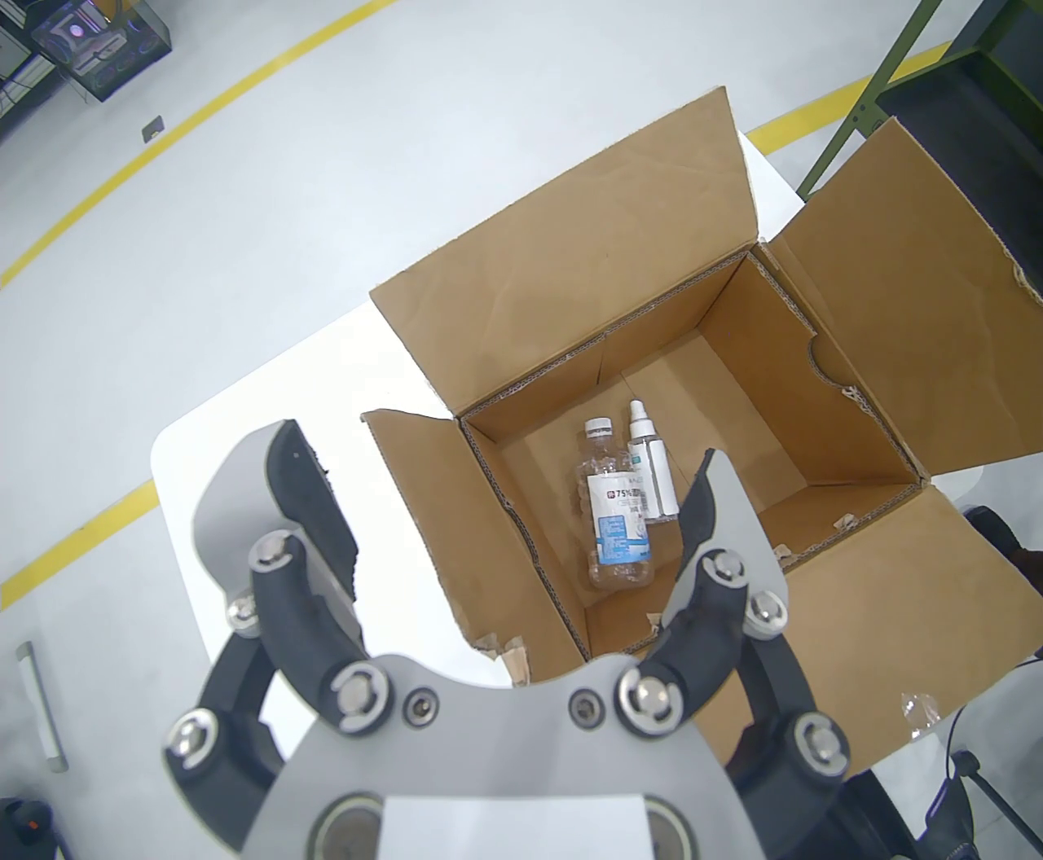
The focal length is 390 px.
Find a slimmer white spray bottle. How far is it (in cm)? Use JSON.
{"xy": [646, 446], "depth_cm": 43.0}
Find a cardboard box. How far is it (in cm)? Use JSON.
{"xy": [856, 357], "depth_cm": 28.7}
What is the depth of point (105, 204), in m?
1.551
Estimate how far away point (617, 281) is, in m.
0.316
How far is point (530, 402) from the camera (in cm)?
40.2
